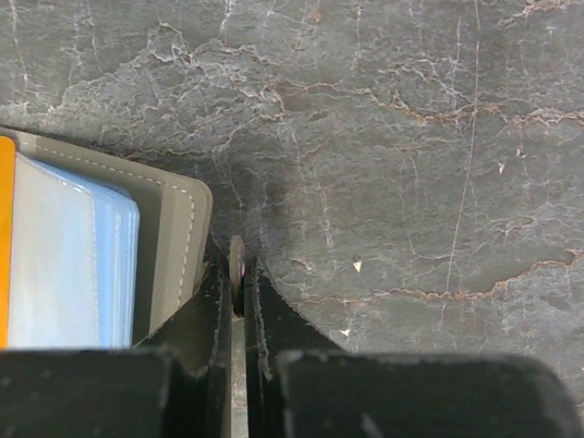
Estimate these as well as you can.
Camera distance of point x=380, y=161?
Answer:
~16 centimeters.
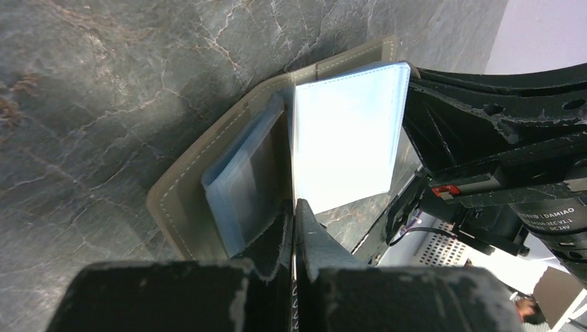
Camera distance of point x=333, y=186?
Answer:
~18 centimeters.
